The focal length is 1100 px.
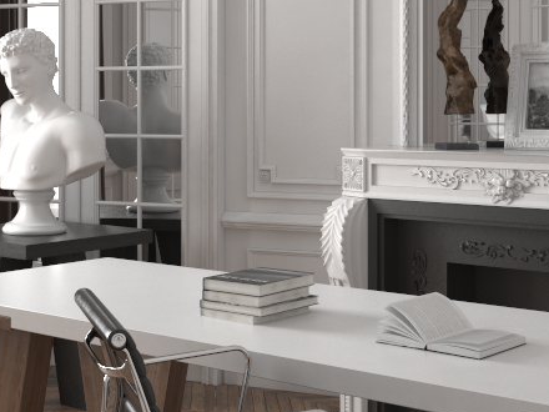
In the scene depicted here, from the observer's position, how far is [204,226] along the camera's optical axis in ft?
17.3

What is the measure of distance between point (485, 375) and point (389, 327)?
35 centimetres

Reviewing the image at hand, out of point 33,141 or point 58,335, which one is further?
point 33,141

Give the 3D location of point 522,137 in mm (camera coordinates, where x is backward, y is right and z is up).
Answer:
(-4457, 991, 275)

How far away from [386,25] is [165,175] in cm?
129

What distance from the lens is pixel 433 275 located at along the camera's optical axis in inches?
179

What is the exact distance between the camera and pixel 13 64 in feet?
15.6

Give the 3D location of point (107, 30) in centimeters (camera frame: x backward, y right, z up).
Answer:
(-539, -83, 87)

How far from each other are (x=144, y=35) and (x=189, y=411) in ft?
5.89

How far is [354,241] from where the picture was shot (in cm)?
454

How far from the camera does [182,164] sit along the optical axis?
5.29 meters

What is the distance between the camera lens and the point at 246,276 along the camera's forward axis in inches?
119

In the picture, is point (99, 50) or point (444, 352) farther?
point (99, 50)

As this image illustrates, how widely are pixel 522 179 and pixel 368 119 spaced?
3.35 feet

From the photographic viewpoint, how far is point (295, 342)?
8.81 feet

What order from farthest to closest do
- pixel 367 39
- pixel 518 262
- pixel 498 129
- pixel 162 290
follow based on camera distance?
pixel 367 39 > pixel 498 129 > pixel 518 262 > pixel 162 290

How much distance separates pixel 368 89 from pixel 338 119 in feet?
0.65

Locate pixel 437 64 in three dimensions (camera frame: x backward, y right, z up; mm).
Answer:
(-4746, 700, 611)

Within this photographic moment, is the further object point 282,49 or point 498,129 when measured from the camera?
point 282,49

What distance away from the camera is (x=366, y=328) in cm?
286

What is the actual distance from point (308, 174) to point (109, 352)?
280cm

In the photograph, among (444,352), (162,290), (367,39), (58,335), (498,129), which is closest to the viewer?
(444,352)

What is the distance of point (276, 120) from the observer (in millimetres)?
5160
